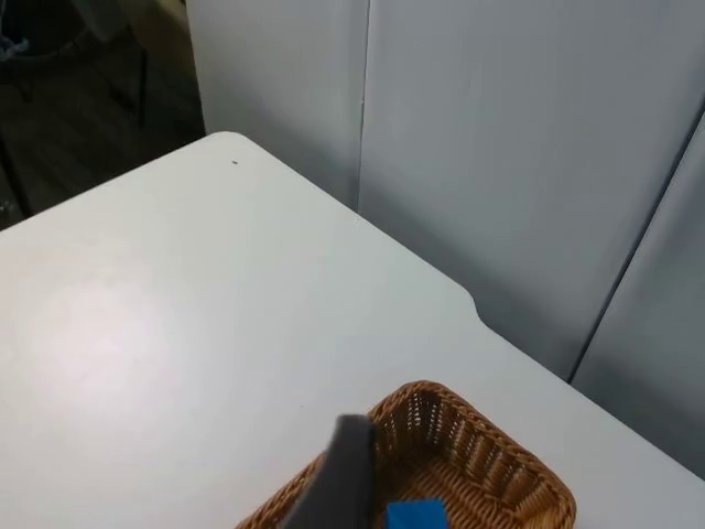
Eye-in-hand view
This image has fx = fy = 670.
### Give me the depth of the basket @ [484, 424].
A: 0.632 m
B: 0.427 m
A: 0.632 m

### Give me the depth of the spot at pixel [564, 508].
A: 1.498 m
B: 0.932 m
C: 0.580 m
C: 0.580 m

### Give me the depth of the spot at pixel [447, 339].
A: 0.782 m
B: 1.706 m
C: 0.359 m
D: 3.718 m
A: 0.782 m

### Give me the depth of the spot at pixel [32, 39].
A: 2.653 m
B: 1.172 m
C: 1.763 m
A: 2.653 m

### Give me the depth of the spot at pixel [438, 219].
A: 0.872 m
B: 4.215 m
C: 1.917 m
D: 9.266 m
A: 0.872 m

